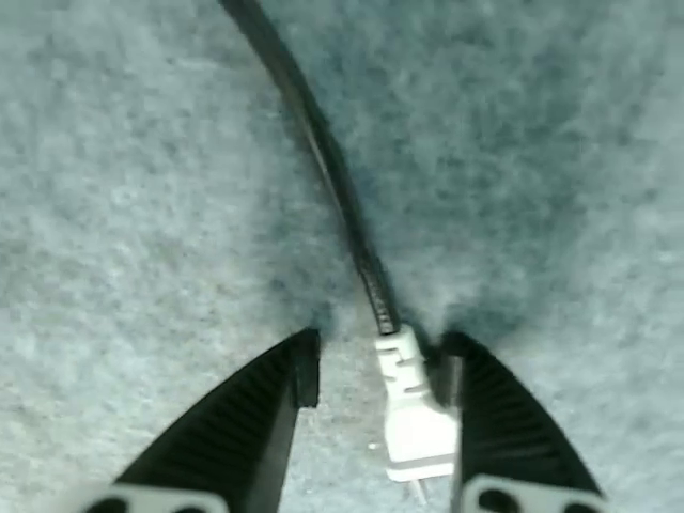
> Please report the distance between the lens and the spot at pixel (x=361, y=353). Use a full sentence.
The estimated depth of the spot at pixel (x=361, y=353) from the camera is 119 millimetres.
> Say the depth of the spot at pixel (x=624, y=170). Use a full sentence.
The camera sees the spot at pixel (x=624, y=170) at a depth of 100 millimetres.
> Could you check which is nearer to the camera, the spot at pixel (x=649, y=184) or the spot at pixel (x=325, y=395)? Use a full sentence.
Out of the spot at pixel (x=649, y=184) and the spot at pixel (x=325, y=395), closest to the camera is the spot at pixel (x=649, y=184).
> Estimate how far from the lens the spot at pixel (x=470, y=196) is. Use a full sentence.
In this image, the depth of the spot at pixel (x=470, y=196) is roughly 101 millimetres.
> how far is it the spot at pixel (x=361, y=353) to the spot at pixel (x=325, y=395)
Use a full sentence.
The distance separating the spot at pixel (x=361, y=353) and the spot at pixel (x=325, y=395) is roughly 16 millimetres.
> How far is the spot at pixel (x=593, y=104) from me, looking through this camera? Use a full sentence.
Judging by eye, the spot at pixel (x=593, y=104) is 94 millimetres from the camera.
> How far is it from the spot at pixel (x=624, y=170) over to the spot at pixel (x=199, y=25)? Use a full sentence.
The 3D distance between the spot at pixel (x=624, y=170) and the spot at pixel (x=199, y=25) comes to 88 millimetres.
